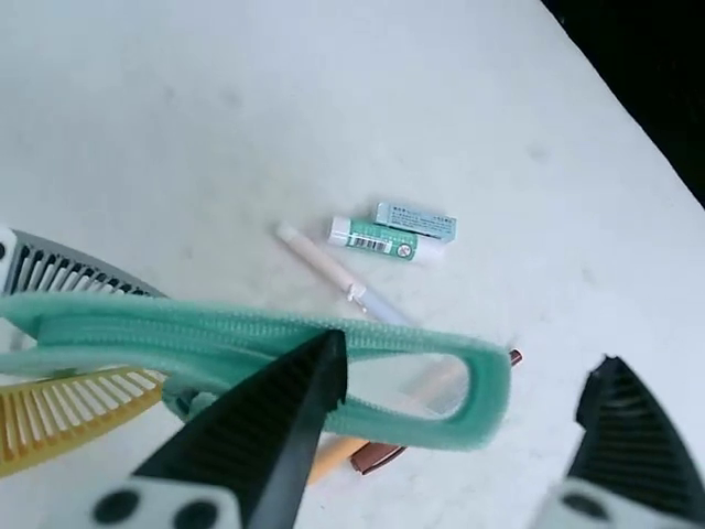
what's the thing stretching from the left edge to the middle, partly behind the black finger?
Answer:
a zippered pouch
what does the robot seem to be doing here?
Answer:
it seems to be handling a pouch among some stationery on a table.
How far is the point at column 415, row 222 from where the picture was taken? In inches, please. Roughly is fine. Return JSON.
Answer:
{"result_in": 13}
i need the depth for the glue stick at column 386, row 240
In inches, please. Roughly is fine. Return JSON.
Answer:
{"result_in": 13}
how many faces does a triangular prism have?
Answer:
five
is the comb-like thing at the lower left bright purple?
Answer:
no, it's yellow
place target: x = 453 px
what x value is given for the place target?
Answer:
453 px
